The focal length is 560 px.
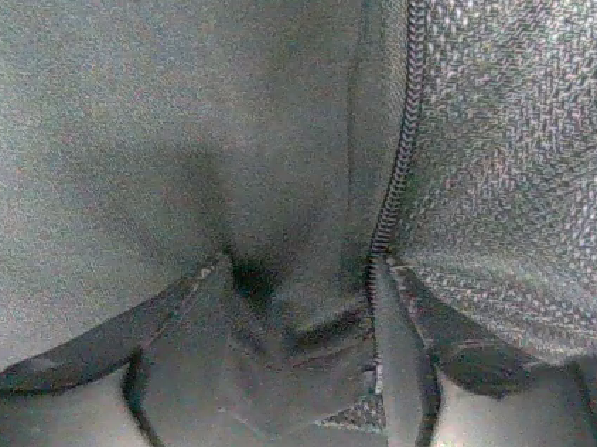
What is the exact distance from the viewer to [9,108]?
0.13 metres

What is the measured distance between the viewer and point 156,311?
0.10 m

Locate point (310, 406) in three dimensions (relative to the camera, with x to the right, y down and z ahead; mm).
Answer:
(4, 56, 171)

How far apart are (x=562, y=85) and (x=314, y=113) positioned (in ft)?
0.18

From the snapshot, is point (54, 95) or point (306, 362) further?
point (306, 362)

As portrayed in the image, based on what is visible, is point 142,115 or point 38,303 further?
point 38,303

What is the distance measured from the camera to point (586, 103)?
0.397 feet

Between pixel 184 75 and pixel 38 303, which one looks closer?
pixel 184 75

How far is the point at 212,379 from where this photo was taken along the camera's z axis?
0.13m

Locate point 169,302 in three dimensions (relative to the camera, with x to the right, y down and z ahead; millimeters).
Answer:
(-25, 15, 109)

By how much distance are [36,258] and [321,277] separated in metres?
0.07

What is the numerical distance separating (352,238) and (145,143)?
56mm

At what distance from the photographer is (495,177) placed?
5.21 inches

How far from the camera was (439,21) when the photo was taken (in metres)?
0.11

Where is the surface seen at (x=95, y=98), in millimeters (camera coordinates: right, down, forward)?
(-46, -28, 126)

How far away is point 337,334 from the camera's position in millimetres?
158

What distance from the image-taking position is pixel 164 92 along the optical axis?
12.5 cm

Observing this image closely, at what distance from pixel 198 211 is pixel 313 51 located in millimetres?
49

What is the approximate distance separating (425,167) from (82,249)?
0.09 metres

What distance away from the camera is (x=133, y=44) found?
0.393 ft

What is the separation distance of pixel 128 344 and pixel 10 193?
0.238 ft
